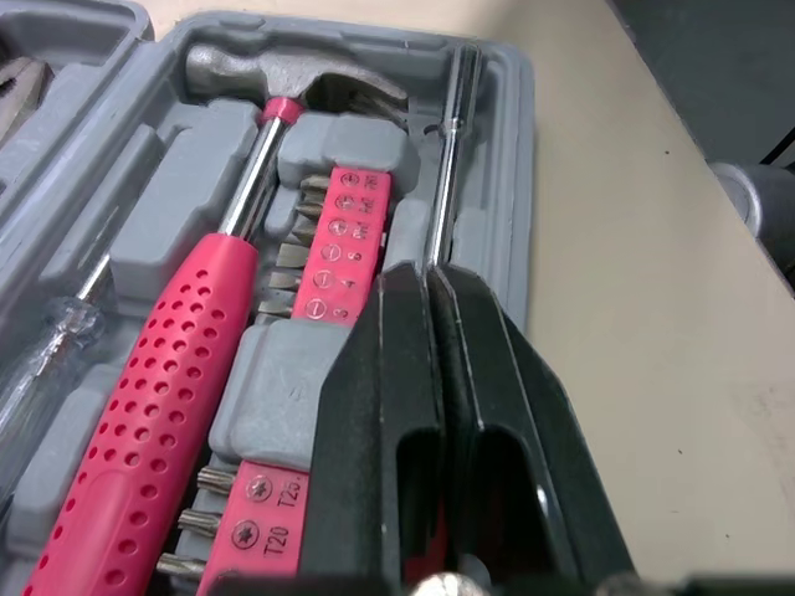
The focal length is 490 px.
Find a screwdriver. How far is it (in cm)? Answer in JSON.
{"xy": [108, 534], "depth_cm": 8.2}
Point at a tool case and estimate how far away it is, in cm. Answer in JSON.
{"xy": [126, 164], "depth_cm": 13.5}
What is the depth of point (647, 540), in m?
0.10
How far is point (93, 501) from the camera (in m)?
0.08
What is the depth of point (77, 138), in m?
0.13
